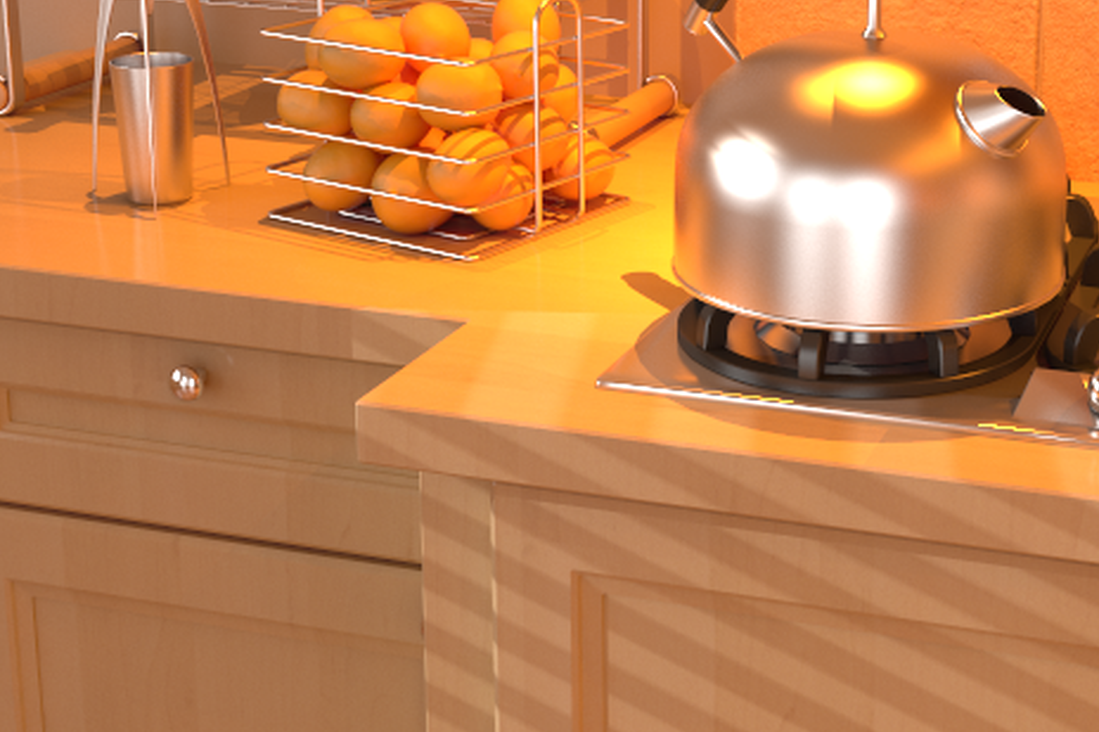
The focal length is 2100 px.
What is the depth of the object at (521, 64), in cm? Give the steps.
Edges: (486, 62), (558, 62)
Real size ≈ 5.2 cm
Apparent size = 558 - 486 = 72 px
Depth = focal length × real size / apparent size = 2100 × 5.2 / 72 = 151.7 cm
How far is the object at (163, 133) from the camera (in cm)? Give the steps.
Edges: (141, 52), (146, 204)
Real size ≈ 11.3 cm
Apparent size = √((146 - 141)² + (204 - 52)²) = 152 px
Depth = focal length × real size / apparent size = 2100 × 11.3 / 152 = 156.1 cm
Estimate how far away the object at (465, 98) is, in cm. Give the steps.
Edges: (417, 98), (503, 98)
Real size ≈ 6.1 cm
Apparent size = 503 - 417 = 86 px
Depth = focal length × real size / apparent size = 2100 × 6.1 / 86 = 149.0 cm
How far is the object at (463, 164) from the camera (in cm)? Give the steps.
Edges: (428, 162), (510, 162)
Real size ≈ 5.7 cm
Apparent size = 510 - 428 = 82 px
Depth = focal length × real size / apparent size = 2100 × 5.7 / 82 = 146.0 cm
